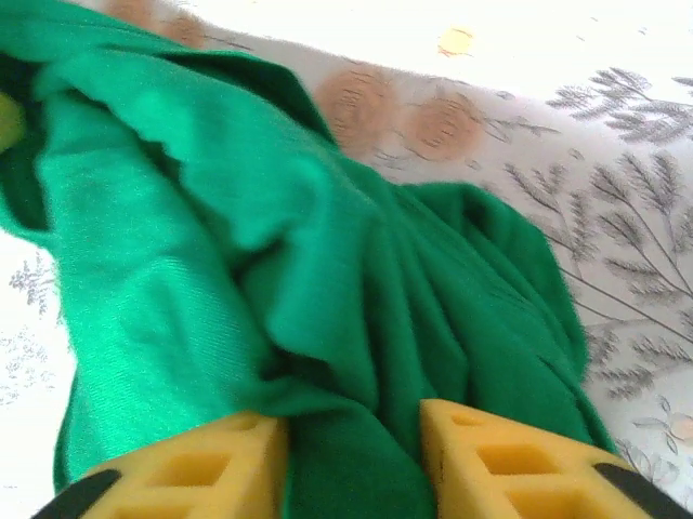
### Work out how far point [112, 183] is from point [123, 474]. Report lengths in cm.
8.4 cm

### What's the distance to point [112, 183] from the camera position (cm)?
11.8 cm

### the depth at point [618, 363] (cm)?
14.9 cm

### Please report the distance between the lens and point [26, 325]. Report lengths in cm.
23.9 cm

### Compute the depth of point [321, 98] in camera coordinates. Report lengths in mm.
192 mm

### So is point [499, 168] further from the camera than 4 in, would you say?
yes

